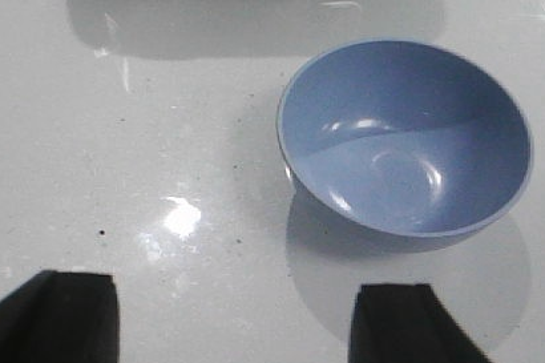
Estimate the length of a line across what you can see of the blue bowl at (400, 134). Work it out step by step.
Physical size ≈ 13.1 cm
Edge pixels: (280, 101), (526, 175)
Apparent size = √((526 - 280)² + (175 - 101)²) = 257 px
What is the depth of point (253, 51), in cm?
45.7
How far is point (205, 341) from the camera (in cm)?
33.5
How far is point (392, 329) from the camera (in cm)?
9.9
